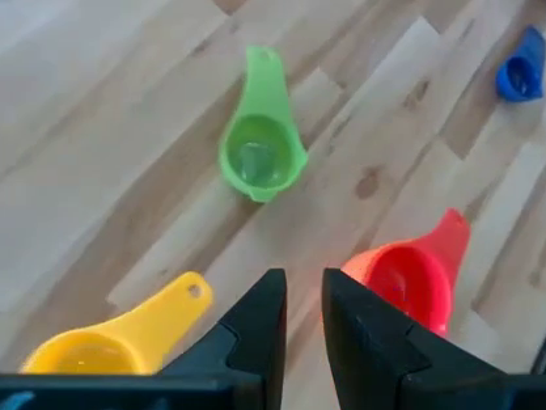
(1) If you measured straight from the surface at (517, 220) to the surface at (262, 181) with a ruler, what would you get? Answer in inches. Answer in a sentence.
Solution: The surface at (517, 220) and the surface at (262, 181) sit about 11.6 inches from each other.
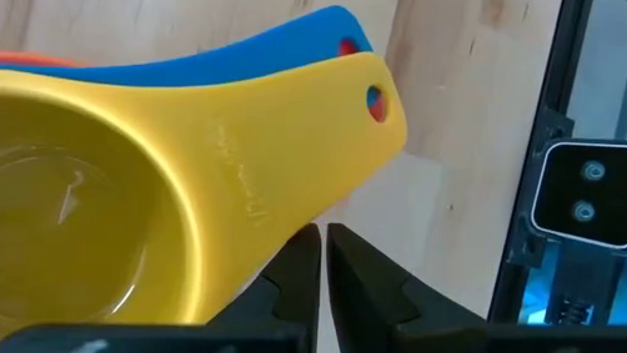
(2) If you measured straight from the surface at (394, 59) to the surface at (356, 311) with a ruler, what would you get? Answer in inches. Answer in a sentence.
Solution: The surface at (394, 59) and the surface at (356, 311) sit about 5.0 inches from each other.
